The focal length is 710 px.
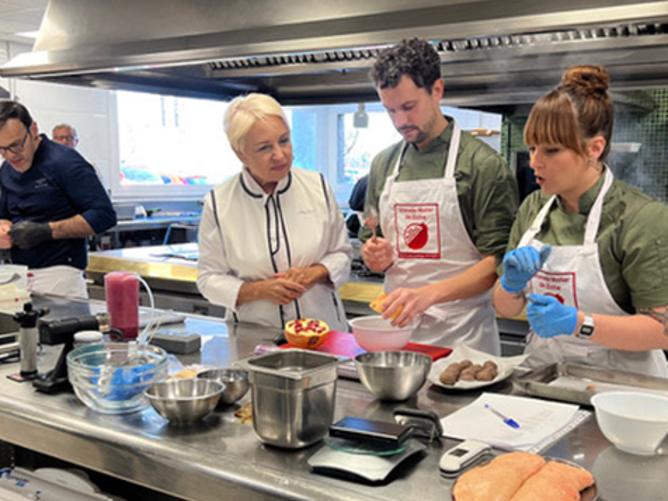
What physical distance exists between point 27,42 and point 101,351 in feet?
23.7

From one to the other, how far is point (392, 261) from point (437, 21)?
86cm

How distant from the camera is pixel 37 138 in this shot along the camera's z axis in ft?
12.4

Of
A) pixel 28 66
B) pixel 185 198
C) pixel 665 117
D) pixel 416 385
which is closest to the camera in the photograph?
pixel 416 385

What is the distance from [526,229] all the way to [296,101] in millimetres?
2834

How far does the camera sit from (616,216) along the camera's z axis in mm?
1947

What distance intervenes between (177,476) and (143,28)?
8.37 ft

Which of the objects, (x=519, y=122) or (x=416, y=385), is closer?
(x=416, y=385)

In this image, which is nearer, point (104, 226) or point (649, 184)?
point (104, 226)

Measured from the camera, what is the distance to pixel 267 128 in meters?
2.40

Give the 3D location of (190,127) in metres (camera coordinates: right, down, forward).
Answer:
(-1.95, -1.68, 9.64)

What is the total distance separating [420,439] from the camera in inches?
58.4

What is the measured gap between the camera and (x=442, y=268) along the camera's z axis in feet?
8.43

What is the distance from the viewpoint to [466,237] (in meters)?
2.52

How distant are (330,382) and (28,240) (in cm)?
256

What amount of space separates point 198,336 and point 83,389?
0.60 m

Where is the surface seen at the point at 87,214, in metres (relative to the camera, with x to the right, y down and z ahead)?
(-1.29, -0.19, 3.73)

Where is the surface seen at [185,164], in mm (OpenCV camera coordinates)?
(-2020, -1170, 9709)

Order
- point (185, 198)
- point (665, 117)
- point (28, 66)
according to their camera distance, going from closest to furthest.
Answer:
1. point (28, 66)
2. point (665, 117)
3. point (185, 198)

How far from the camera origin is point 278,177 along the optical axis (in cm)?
251

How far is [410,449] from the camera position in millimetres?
1403

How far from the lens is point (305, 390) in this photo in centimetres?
143
